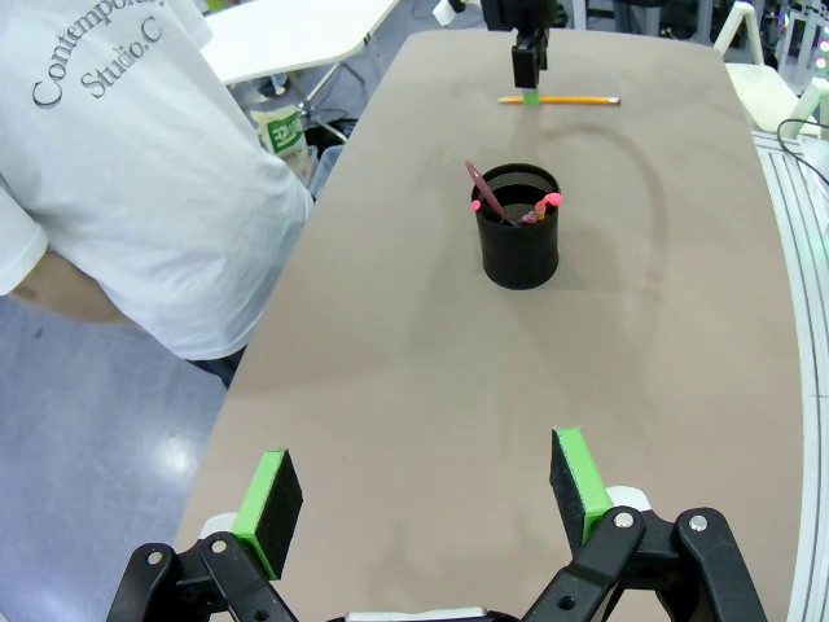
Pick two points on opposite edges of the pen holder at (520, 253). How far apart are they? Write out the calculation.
Actual span ≈ 12.6 cm
Opposite edges: (515, 288), (518, 164)
Span in pixels = sqrt((518 - 515)^2 + (288 - 164)^2) = 124 px
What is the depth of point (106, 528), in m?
1.464
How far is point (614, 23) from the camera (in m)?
2.211
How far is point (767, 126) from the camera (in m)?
0.760
